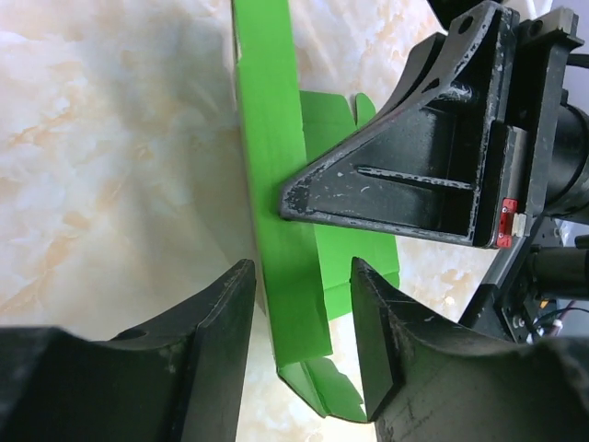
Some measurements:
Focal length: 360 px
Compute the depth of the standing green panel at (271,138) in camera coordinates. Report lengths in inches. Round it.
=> about 6 in
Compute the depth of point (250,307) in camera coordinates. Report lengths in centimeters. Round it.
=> about 14 cm
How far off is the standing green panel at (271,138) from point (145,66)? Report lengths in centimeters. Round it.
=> about 10 cm
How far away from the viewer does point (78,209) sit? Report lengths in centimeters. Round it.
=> about 17 cm
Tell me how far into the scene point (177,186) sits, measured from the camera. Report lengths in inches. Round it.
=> about 8 in
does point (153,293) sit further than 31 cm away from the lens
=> no
